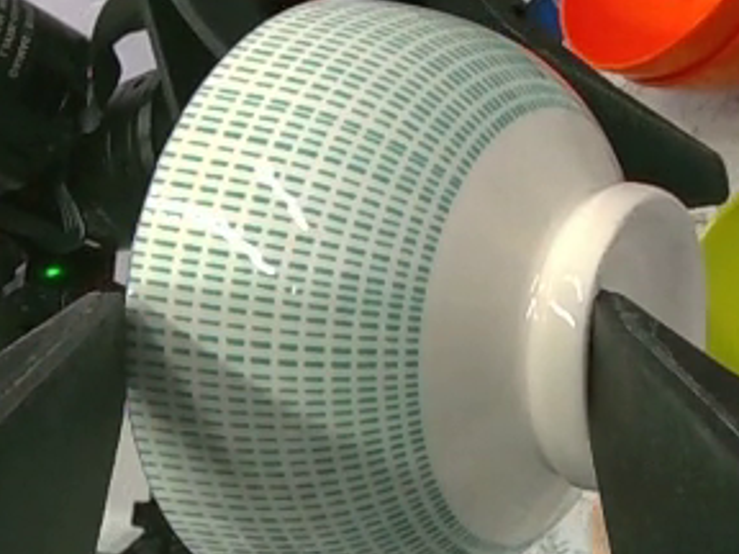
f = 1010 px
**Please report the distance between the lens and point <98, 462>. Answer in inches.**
5.0

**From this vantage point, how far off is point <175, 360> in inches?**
5.6

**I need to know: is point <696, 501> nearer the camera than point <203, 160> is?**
yes

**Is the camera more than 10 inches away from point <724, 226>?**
yes

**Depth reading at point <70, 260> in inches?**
13.5

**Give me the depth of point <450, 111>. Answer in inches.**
5.9

